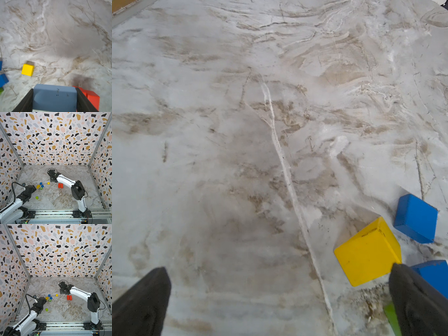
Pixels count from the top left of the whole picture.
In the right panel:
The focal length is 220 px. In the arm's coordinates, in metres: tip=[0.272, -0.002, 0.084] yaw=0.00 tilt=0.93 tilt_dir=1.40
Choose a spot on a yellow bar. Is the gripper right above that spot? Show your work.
Yellow bar: pixel (366, 254)
Spot straight below the gripper: (255, 277)
Offset right in the image ≈ 0.083 m
Offset up in the image ≈ 0.014 m
Image right, in the arm's axes = (cos(yaw), sin(yaw)) = (cos(0.00), sin(0.00)) = (1.000, 0.000)
Image up, in the arm's axes = (-sin(yaw), cos(yaw)) = (0.000, 1.000)
Move = offset right · image right + offset up · image up = 0.083 · (1.000, 0.000) + 0.014 · (0.000, 1.000) = (0.083, 0.014) m
New position = tip + move = (0.272, -0.002) + (0.083, 0.014) = (0.355, 0.012) m
Distance to move = √(0.083² + 0.014²) = 0.084 m
Lined up (within 0.02 m)? 0.084 ≥ 0.02, so no
